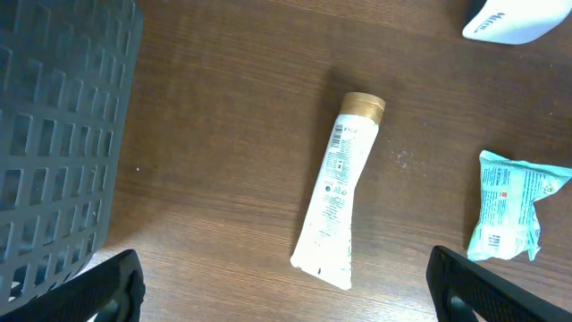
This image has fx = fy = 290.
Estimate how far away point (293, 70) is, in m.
0.358
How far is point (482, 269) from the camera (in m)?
0.075
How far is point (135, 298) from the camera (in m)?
0.095
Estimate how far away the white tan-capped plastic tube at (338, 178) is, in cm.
32.6
